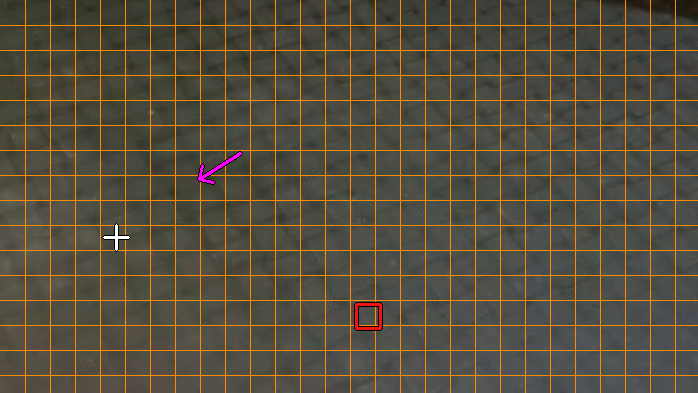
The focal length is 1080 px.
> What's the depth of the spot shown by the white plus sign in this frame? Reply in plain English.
26.3 cm, roughly.
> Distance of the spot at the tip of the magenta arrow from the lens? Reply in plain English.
Somewhere near 27.8 cm.
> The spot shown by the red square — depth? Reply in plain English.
25.1 cm or so.
